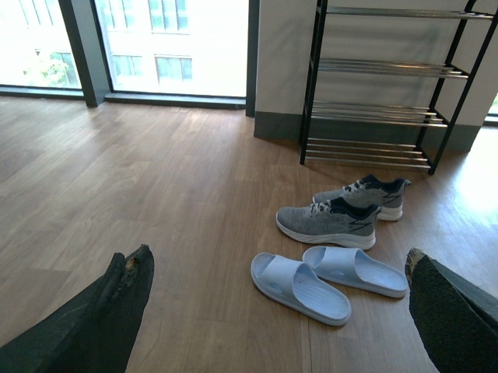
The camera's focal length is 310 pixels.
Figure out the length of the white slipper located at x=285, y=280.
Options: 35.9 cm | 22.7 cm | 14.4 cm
22.7 cm
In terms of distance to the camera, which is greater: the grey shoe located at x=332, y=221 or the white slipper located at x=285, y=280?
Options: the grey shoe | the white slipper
the grey shoe
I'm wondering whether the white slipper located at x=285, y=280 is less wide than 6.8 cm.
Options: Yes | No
No
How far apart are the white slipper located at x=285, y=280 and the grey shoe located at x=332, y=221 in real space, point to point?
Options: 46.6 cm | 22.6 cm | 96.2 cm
22.6 cm
